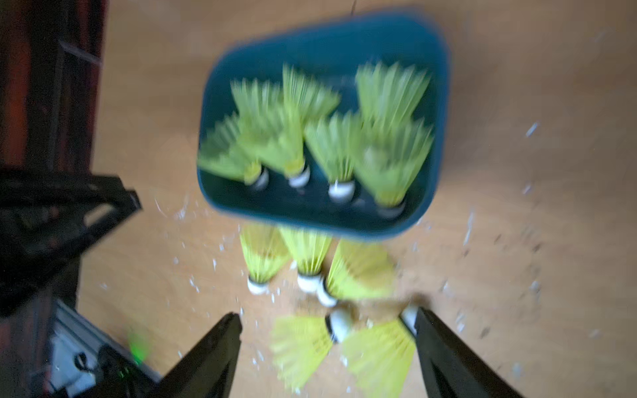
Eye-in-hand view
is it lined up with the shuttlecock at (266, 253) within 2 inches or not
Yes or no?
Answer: no
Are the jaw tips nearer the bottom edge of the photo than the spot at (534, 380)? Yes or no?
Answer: no
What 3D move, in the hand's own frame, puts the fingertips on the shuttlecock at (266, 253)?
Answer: left 2.2 inches; down 2.4 inches; forward 4.6 inches
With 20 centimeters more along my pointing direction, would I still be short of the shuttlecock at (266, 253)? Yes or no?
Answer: no
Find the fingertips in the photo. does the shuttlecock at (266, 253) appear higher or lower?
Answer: higher
